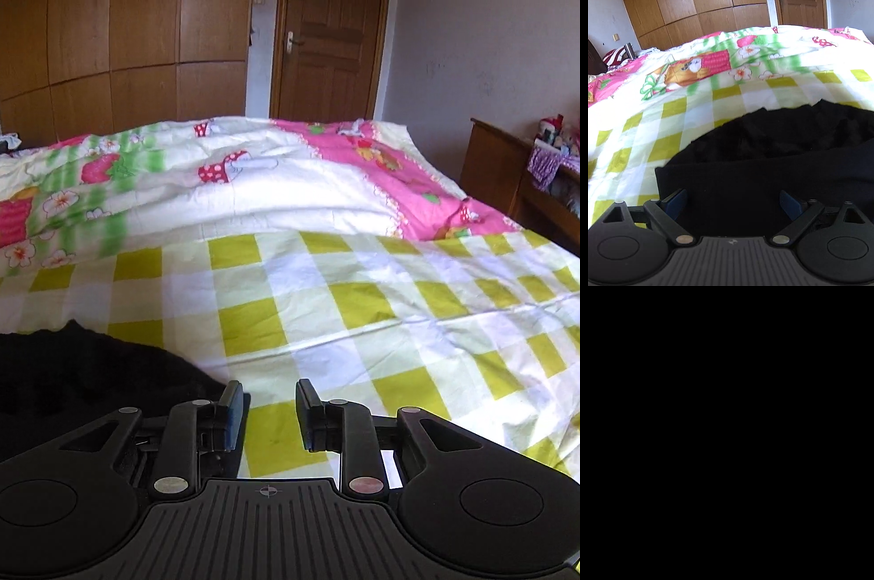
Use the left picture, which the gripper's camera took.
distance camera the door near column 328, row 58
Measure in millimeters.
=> Roughly 2129 mm from the viewpoint.
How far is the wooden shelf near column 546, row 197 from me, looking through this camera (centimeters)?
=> Depth: 82.4 cm.
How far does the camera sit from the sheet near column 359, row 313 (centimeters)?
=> About 30.3 cm from the camera.
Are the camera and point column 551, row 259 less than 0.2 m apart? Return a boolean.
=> False
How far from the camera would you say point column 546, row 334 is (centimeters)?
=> 32.1 cm, roughly.
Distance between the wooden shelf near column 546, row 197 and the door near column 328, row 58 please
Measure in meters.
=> My estimate is 2.047 m.
